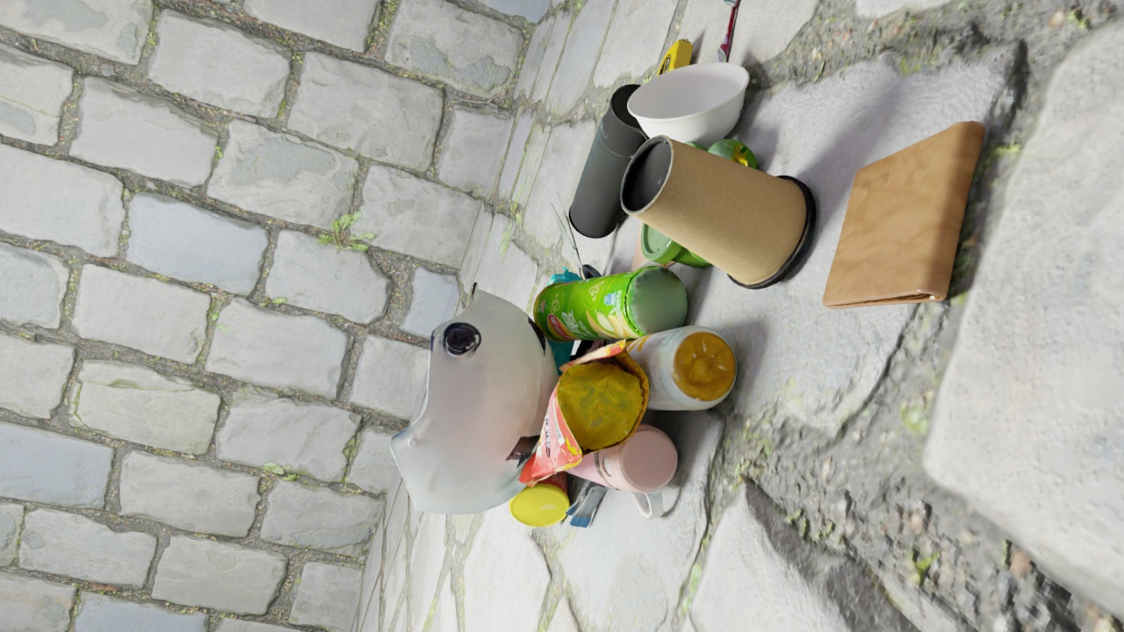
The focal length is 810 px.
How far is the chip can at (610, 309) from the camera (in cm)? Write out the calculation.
Edges: (533, 321), (687, 294)
Real span across the view ≈ 16.4 cm
Apparent span = √((687 - 533)² + (321 - 294)²) = 156 px
Depth = focal length · real span / apparent span = 810 · 16.4 / 156 = 85.2 cm
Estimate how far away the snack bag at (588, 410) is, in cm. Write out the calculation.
Edges: (519, 476), (645, 410)
Real span across the view ≈ 12.7 cm
Apparent span = √((645 - 519)² + (476 - 410)²) = 142 px
Depth = focal length · real span / apparent span = 810 · 12.7 / 142 = 72.4 cm
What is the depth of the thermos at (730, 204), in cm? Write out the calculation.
Edges: (620, 185), (809, 246)
Real span across the view ≈ 14.9 cm
Apparent span = √((809 - 620)² + (246 - 185)²) = 199 px
Depth = focal length · real span / apparent span = 810 · 14.9 / 199 = 60.6 cm
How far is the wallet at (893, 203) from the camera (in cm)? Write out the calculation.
Edges: (954, 123), (913, 302)
Real span across the view ≈ 11.2 cm
Apparent span = √((954 - 913)² + (302 - 123)²) = 184 px
Depth = focal length · real span / apparent span = 810 · 11.2 / 184 = 49.3 cm
